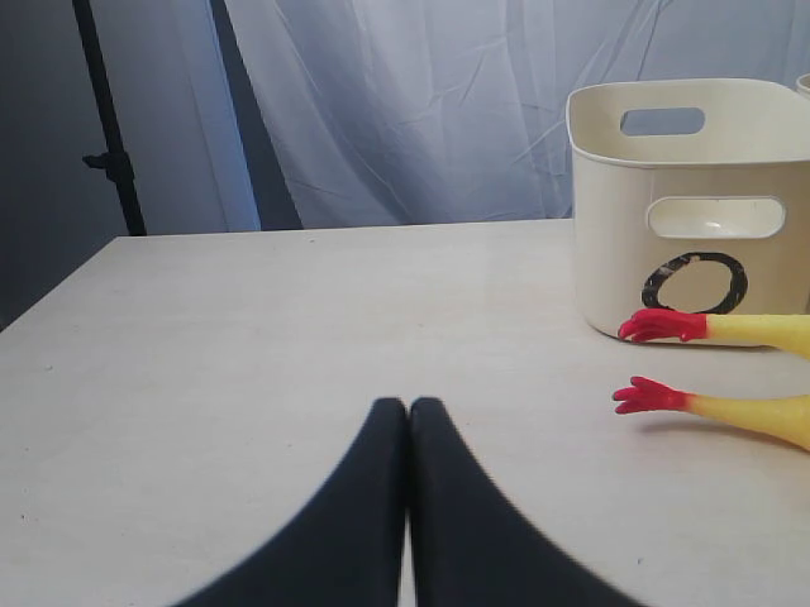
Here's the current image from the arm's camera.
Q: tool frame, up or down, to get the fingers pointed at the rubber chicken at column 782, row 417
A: Down.
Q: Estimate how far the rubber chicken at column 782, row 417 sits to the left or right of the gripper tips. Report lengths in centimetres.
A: 20.9cm to the right.
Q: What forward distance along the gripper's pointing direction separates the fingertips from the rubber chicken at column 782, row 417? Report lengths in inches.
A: Roughly 7.8in.
